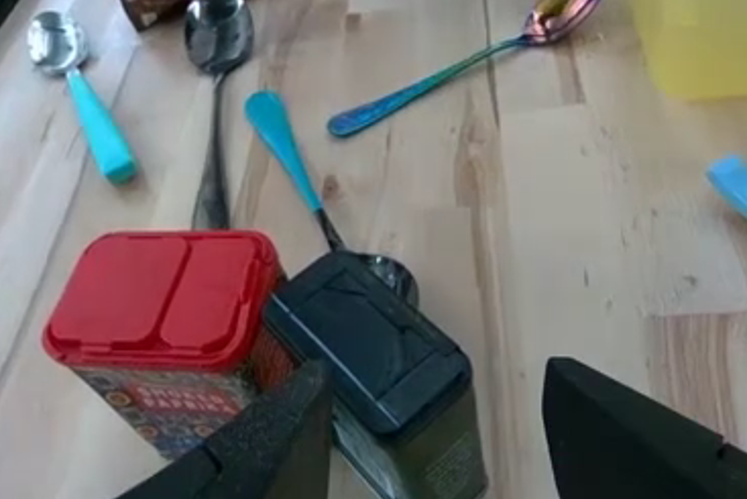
Were the red plastic lid moved across to the gripper's other side, would it appear right of the gripper in the image?
A: no B: yes
B
If the image is turned a quarter turn clockwise, does the red plastic lid end up higher or lower than the dark green jar?
A: higher B: lower
A
Turning the image 90 degrees counterclockwise, in which half would the red-lidded tin at 157,333 land, bottom or top?
A: top B: bottom
B
Suppose the arm on whichever side of the frame is closer handles the red-lidded tin at 157,333. Is that the left-side arm?
A: no B: yes
B
